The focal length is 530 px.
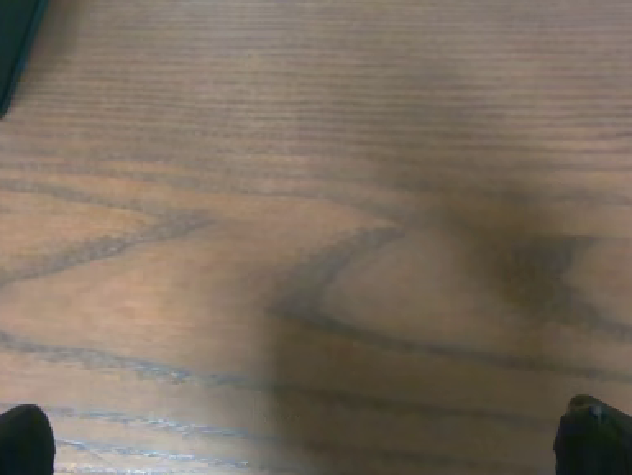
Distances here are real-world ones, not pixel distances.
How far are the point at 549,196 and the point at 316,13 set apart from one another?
0.464 ft

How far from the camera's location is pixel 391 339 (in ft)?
0.68

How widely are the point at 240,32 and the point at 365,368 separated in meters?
0.17

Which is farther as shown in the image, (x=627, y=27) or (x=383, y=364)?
(x=627, y=27)

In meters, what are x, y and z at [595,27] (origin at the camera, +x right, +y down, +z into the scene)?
(0.136, -0.103, 0.265)

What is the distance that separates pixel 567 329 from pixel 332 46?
0.16 m

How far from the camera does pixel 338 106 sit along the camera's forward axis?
0.25 metres

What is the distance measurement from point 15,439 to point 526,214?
0.20 m

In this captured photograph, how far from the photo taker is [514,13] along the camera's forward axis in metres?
0.27

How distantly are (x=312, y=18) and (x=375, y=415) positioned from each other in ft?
0.62

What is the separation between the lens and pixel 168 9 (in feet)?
0.88

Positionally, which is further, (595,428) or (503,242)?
(503,242)

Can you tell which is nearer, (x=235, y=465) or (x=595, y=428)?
(x=595, y=428)

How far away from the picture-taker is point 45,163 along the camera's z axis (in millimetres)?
233

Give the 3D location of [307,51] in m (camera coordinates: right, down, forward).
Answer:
(-0.004, -0.089, 0.258)

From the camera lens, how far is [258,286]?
0.699 feet

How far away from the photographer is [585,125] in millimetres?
243

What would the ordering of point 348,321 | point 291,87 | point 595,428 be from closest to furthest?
point 595,428, point 348,321, point 291,87

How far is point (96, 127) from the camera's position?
241 millimetres

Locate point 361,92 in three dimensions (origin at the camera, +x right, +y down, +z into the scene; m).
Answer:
(0.021, -0.067, 0.249)

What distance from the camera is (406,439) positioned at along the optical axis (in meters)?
0.19

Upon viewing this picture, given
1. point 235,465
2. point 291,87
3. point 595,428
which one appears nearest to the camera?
point 595,428

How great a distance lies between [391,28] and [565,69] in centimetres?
8.4
